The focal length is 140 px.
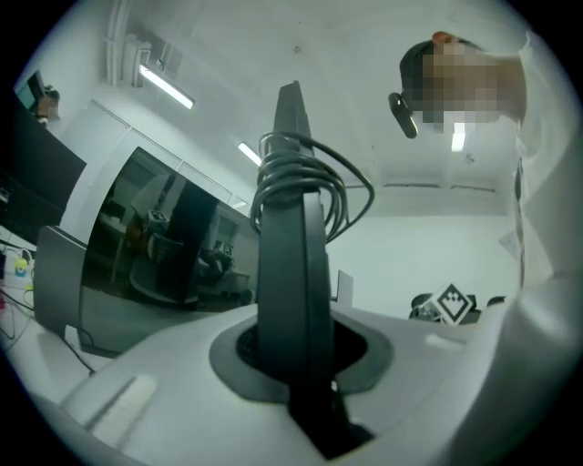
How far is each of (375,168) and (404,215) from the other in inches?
43.17

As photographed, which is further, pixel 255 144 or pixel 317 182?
pixel 255 144

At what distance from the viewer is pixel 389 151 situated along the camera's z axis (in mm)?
1950

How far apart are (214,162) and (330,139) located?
2364 millimetres

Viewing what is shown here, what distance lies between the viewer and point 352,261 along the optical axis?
2463mm

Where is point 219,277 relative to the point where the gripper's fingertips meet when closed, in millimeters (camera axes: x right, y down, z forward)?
(-165, 41, 152)

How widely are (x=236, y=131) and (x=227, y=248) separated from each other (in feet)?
11.083

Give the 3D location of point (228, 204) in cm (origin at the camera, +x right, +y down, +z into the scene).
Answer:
(-144.8, -62.0, 279.8)

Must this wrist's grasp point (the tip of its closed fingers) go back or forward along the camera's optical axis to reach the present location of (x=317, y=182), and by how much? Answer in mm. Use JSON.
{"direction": "back", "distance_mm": 24}

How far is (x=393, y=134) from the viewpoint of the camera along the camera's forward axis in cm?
162.8

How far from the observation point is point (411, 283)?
5.214 ft

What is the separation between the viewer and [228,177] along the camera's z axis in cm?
274.2

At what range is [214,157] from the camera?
2.442 metres

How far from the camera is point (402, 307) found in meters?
1.546

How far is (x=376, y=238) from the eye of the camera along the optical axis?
7.498 feet

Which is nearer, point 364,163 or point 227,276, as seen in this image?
point 227,276

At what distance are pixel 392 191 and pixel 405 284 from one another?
1854 millimetres

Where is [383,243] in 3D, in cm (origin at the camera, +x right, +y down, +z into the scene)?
(157.3, 19.2, 216.3)

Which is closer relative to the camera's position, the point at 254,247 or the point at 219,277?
the point at 219,277

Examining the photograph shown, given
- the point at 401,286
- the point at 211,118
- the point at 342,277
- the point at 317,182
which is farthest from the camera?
the point at 211,118

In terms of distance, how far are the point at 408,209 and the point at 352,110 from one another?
1939mm

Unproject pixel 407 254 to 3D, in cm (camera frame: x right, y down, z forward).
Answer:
(179.7, 34.8, 180.7)

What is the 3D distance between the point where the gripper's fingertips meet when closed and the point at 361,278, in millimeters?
2526

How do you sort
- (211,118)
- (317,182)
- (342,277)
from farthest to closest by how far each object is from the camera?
(211,118)
(342,277)
(317,182)

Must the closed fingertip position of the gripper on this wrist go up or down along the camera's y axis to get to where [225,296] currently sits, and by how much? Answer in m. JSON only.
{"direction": "down", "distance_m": 0.089}

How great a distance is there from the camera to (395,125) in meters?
1.473

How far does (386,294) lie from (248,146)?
336.7 centimetres
